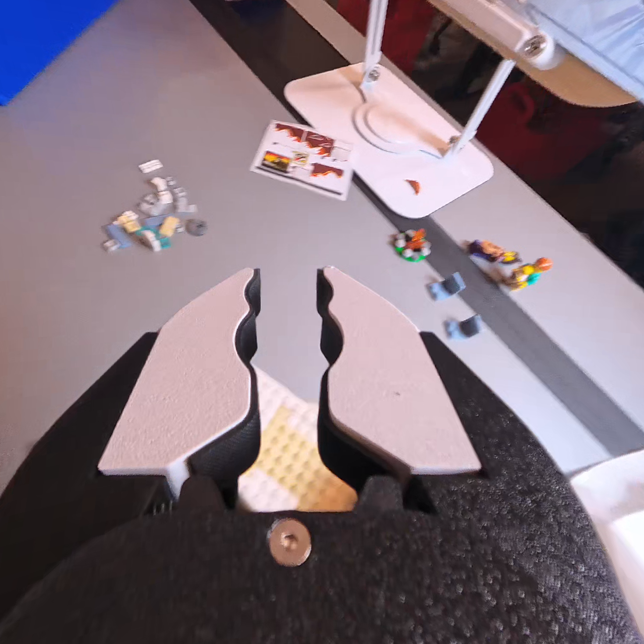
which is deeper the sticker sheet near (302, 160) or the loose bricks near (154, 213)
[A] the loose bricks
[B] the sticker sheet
B
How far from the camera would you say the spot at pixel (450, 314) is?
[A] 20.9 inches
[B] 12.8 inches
B
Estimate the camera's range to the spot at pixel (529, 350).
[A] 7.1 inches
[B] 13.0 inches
B
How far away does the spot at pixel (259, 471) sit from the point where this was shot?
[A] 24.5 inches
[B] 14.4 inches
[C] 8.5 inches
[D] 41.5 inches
C
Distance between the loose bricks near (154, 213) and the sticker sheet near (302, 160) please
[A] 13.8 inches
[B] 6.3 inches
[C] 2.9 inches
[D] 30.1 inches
B
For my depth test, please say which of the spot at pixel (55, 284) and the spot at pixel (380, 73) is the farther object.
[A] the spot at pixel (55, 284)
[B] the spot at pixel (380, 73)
B
